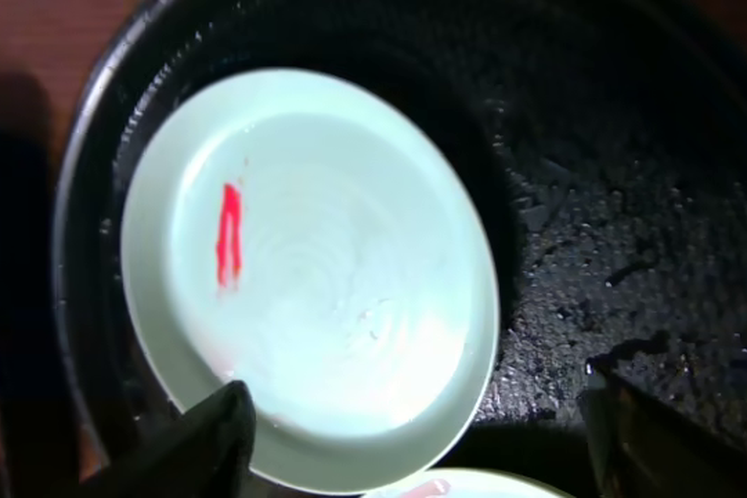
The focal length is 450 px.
> Would a 32 mm advance of the TCP along its approach vector fall short of the round tray near (661, 277)?
[A] Yes
[B] No
A
> so is the round tray near (661, 277) left of the tool tip or what
[A] No
[B] Yes
A
